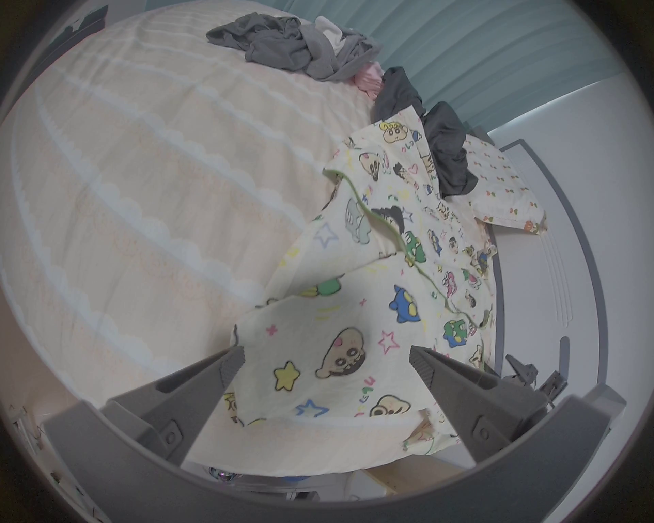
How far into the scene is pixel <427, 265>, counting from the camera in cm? 22.1 cm
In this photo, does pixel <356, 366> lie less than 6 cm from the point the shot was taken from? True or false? false
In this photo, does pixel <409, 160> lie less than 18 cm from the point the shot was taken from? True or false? false
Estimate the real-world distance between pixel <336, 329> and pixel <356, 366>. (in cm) 4.3 cm
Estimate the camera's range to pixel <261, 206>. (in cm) 14.1 cm
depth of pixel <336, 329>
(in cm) 13.9 cm
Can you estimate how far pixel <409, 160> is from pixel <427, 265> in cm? 20.5 cm
